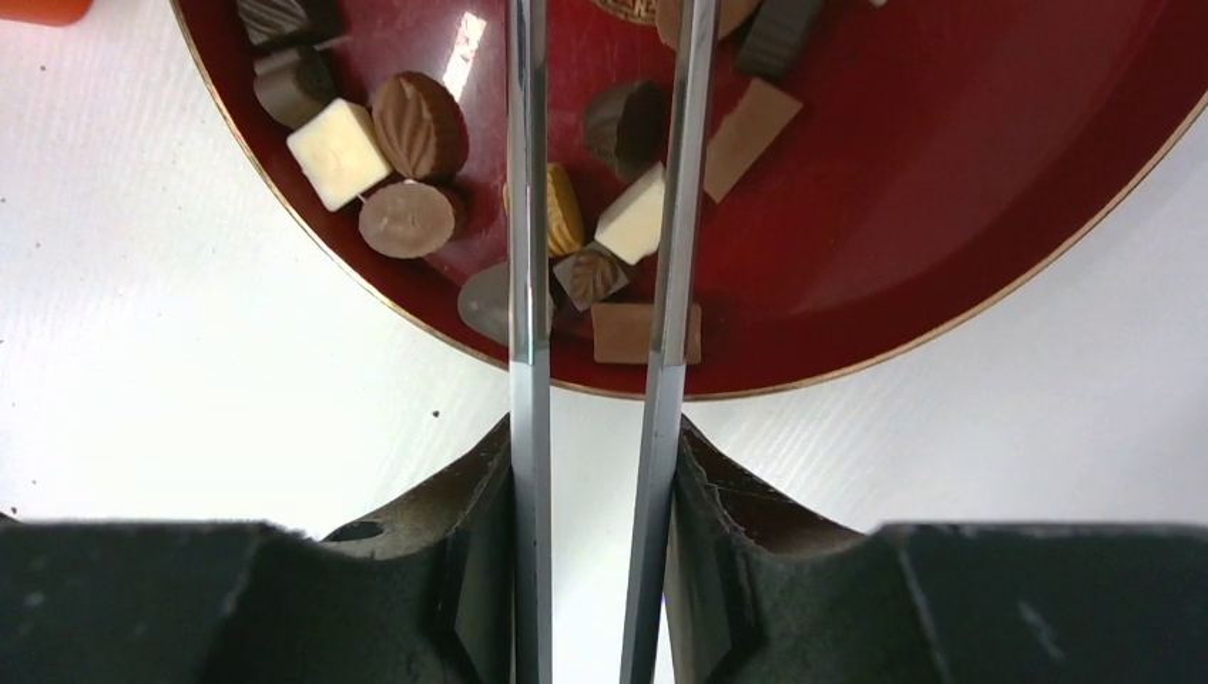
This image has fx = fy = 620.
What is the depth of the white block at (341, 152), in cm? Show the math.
Actual span ≈ 2.7 cm
Edge pixels: (317, 115), (366, 189)
Span in pixels = √((366 − 317)² + (189 − 115)²) = 89 px
Depth = focal length × actual span / span in pixels = 620 × 2.7 / 89 = 18.8 cm
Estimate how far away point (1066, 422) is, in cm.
21.4
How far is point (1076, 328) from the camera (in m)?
0.20
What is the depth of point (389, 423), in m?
0.26
